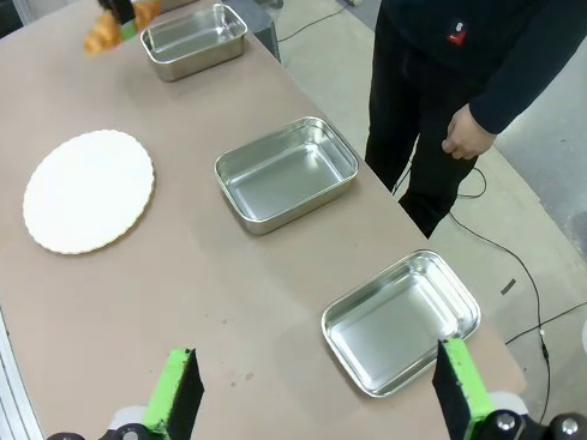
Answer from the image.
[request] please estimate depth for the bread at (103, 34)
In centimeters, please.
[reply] Close to 56.7 centimeters.
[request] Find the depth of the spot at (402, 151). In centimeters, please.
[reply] It's 120.8 centimeters away.
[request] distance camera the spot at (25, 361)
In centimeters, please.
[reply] Depth: 50.4 centimeters.
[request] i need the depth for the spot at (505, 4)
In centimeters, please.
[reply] The camera is 55.2 centimeters from the spot at (505, 4).
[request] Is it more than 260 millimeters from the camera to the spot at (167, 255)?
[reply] yes
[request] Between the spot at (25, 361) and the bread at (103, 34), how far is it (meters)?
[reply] 0.488 meters
